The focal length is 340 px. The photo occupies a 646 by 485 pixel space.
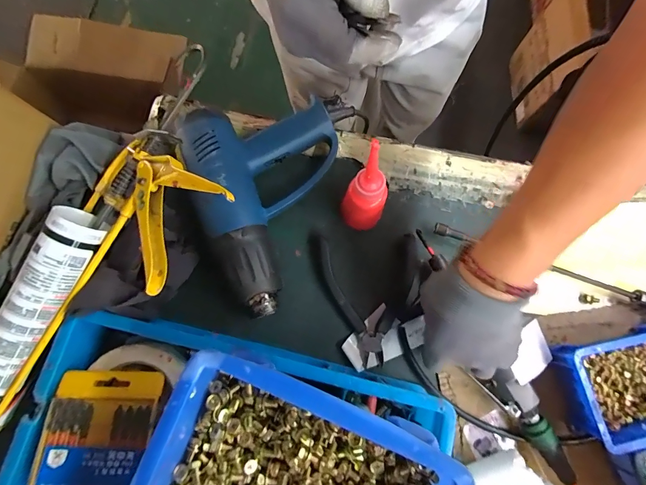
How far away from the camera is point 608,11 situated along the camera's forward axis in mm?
882

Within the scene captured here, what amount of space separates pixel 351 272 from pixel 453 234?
13.2 cm

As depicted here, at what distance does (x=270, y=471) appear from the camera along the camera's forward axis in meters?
0.26

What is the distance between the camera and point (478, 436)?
375 millimetres

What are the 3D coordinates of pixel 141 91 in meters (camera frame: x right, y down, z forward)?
(-0.710, -0.593, 1.361)

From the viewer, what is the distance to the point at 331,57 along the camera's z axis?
232mm

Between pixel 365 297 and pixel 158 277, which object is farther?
pixel 365 297

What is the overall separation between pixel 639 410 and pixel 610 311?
10.6 cm

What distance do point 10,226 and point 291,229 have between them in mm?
284

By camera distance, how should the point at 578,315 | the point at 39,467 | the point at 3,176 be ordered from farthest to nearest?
the point at 578,315 → the point at 3,176 → the point at 39,467

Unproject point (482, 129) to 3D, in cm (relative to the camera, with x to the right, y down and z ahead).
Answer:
(67.8, -47.8, 143.7)

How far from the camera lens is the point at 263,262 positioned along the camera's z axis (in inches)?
14.38

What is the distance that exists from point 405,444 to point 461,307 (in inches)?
4.71

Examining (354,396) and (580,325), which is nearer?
(354,396)

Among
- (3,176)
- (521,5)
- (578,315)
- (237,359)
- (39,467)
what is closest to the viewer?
(237,359)

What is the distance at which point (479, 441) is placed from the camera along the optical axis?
37.4cm

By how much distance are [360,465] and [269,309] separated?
168mm

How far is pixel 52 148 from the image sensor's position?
1.165ft

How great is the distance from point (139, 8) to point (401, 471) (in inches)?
66.59

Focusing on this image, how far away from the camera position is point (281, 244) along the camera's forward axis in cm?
42.7

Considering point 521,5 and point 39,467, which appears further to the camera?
point 521,5

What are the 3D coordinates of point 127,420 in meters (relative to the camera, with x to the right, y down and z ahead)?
(-0.176, 0.160, 0.318)

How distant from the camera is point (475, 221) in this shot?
437mm
